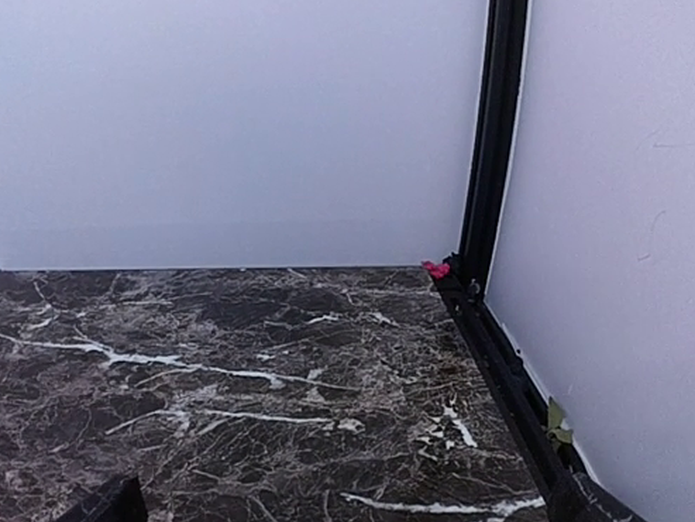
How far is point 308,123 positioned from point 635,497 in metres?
0.422

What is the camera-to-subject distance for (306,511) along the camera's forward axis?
23.7cm

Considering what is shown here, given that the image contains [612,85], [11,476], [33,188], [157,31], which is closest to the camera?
[11,476]

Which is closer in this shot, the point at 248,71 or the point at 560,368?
the point at 560,368

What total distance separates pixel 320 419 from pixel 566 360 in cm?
20.5

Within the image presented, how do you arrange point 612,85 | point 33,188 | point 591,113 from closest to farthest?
point 612,85 → point 591,113 → point 33,188

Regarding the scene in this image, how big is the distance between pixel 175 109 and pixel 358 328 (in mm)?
272

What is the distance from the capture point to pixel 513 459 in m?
0.273

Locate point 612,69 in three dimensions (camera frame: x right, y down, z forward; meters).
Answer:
(0.187, -0.135, 0.289)

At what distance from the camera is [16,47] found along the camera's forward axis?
378 millimetres

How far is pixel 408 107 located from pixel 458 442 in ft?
1.050

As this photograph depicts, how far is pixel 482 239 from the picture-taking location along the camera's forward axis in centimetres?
51.0

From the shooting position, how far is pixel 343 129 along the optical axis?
46.5 centimetres

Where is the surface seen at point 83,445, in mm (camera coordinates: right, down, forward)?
(-167, 116, 260)

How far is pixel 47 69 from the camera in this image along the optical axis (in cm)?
39.6

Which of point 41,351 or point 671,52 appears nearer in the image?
point 671,52

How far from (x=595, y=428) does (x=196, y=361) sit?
0.302 meters

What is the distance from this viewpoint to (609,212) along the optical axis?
1.003 feet

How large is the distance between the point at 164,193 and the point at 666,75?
451 millimetres

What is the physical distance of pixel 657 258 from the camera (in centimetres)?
25.6

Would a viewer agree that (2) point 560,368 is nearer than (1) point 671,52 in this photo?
No

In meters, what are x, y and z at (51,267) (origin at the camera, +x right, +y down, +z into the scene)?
(-0.342, 0.007, 0.487)

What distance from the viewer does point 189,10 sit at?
395mm
